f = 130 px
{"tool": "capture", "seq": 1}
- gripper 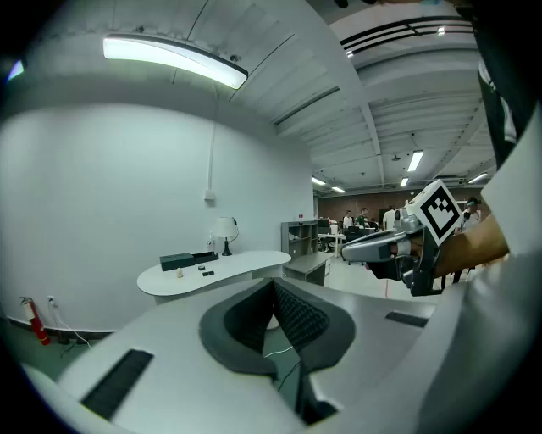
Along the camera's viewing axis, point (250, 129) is 1.43 metres out.
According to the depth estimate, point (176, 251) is 0.94 metres from the camera.
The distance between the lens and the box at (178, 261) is 0.77 metres.
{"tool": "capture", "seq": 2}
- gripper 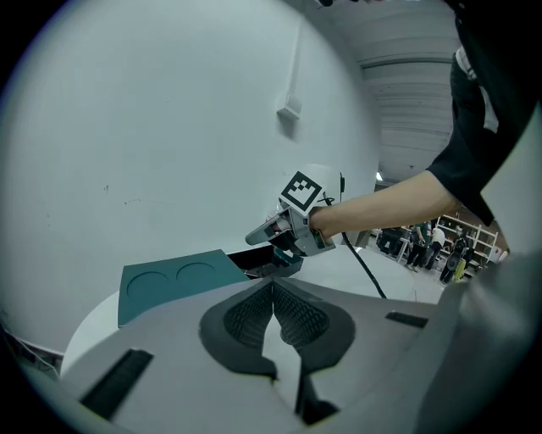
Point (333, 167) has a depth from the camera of 0.69 metres.
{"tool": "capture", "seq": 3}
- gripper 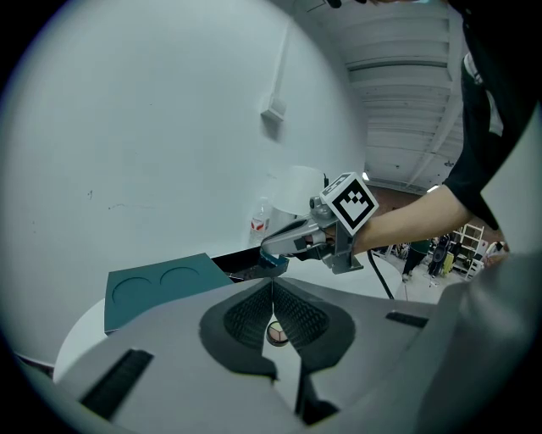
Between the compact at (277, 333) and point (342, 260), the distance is 0.18 metres.
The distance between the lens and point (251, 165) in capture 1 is 1.45 metres.
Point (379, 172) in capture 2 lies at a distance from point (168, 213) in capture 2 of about 5.26 metres.
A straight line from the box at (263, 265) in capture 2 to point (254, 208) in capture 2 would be 0.21 metres long.
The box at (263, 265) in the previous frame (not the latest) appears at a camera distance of 0.45 metres.
